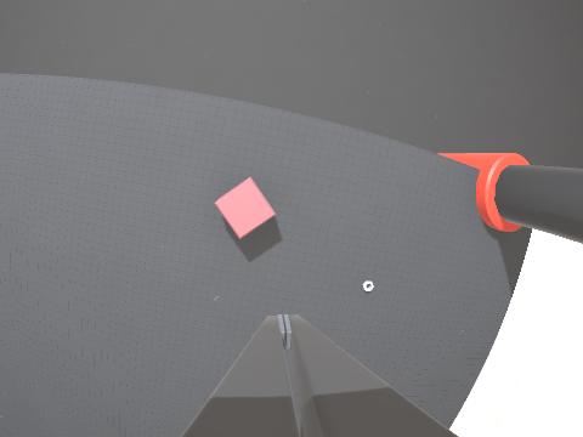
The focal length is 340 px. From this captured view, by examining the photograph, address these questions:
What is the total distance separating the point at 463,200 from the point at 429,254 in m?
0.07

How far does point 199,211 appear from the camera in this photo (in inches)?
12.10

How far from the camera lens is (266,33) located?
934 mm

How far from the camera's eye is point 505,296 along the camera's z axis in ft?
1.23

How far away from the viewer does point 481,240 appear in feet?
1.16

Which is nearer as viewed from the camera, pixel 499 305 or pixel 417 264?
pixel 417 264

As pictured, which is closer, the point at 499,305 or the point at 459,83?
the point at 499,305

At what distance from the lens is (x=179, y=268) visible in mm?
313

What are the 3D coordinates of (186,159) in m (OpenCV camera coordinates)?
(-0.097, -0.055, 0.298)

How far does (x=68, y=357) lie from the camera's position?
1.023 ft

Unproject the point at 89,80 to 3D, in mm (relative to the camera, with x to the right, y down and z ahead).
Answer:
(-196, -138, 271)

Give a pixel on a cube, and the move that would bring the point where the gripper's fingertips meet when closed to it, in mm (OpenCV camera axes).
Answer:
(244, 208), offset (-35, -51, 141)

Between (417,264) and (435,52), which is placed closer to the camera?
(417,264)

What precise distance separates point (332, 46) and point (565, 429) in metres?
1.15

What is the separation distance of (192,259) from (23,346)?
0.26 meters

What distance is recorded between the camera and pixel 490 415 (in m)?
0.61

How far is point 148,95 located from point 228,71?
0.73m

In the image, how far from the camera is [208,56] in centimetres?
92.2
